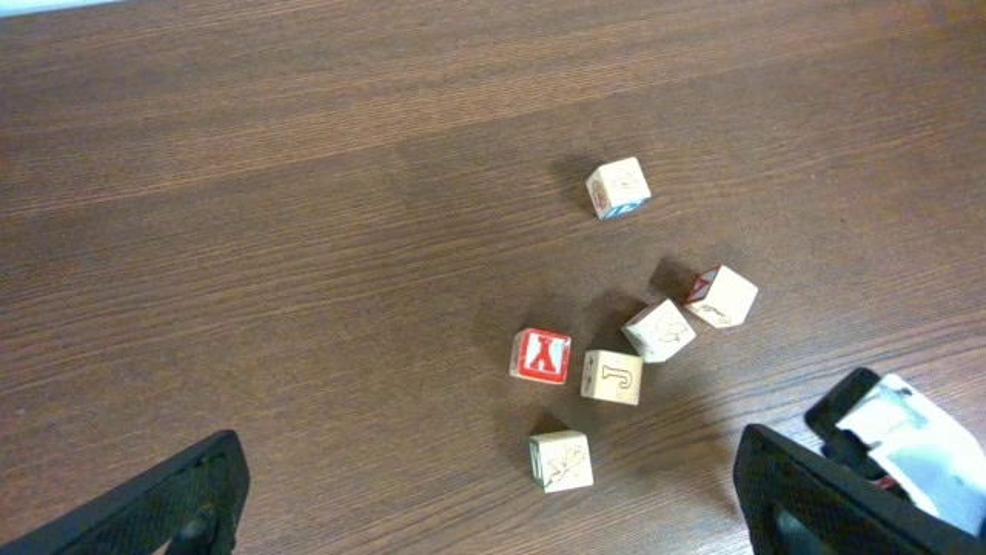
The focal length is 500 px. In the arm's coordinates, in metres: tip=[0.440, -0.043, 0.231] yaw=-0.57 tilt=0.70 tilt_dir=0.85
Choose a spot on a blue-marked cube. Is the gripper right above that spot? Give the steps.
Blue-marked cube: pixel (618, 184)
Where the gripper would land: (449, 413)
Gap right in the image: about 0.111 m
Gap up in the image: about 0.154 m
Image right, in the arm's axes = (cos(yaw), sin(yaw)) = (cos(-0.57), sin(-0.57)) = (0.842, -0.540)
Image up, in the arm's axes = (-sin(yaw), cos(yaw)) = (0.540, 0.842)
Move = gap right * image right + gap up * image up = 0.111 * (0.842, -0.540) + 0.154 * (0.540, 0.842) = (0.177, 0.070) m
Goal = tip + move = (0.440, -0.043) + (0.177, 0.070) = (0.617, 0.027) m
Distance to move = sqrt(0.177^2 + 0.070^2) = 0.190 m
Lined up (within 0.02 m)? 0.190 >= 0.02, so no
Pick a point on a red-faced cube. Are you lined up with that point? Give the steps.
Red-faced cube: pixel (539, 361)
Where the gripper would land: (449, 413)
Gap right in the image: about 0.054 m
Gap up in the image: about 0.032 m
Image right, in the arm's axes = (cos(yaw), sin(yaw)) = (cos(-0.57), sin(-0.57)) = (0.842, -0.540)
Image up, in the arm's axes = (-sin(yaw), cos(yaw)) = (0.540, 0.842)
Move = gap right * image right + gap up * image up = 0.054 * (0.842, -0.540) + 0.032 * (0.540, 0.842) = (0.063, -0.002) m
Goal = tip + move = (0.440, -0.043) + (0.063, -0.002) = (0.503, -0.045) m
Distance to move = sqrt(0.063^2 + (-0.002)^2) = 0.063 m
Lined up (within 0.02 m)? 0.063 >= 0.02, so no
